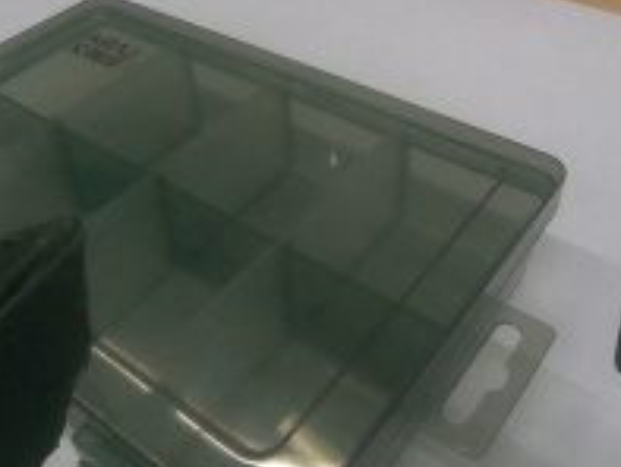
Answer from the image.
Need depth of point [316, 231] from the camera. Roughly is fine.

approximately 18 cm

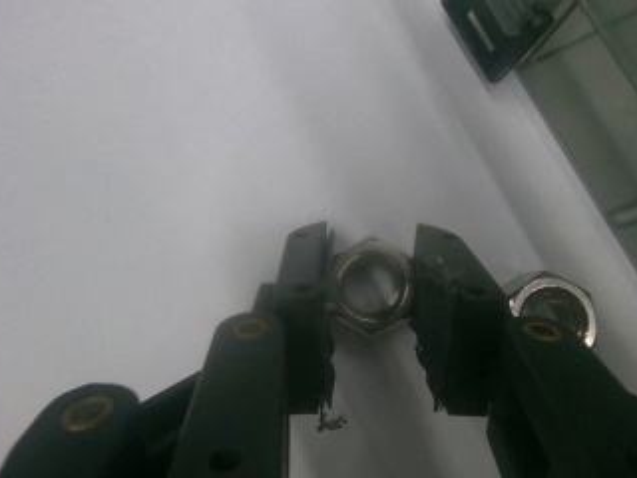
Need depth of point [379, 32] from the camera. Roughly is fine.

approximately 12 cm

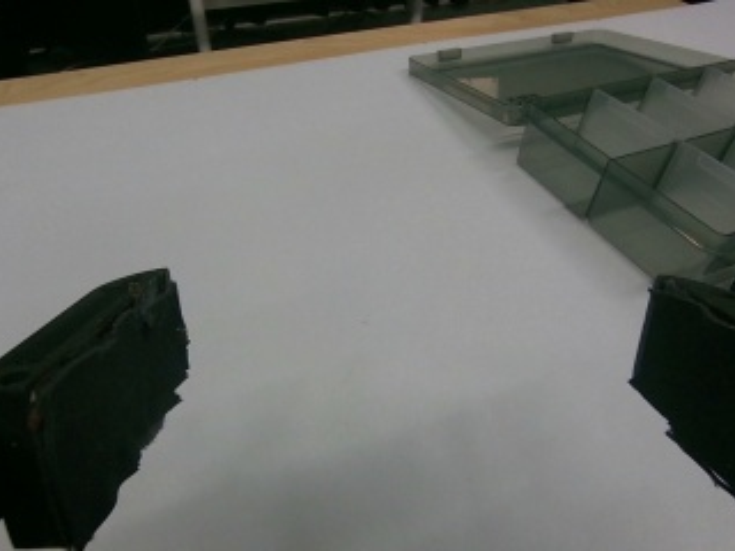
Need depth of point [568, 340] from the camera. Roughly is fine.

approximately 22 cm

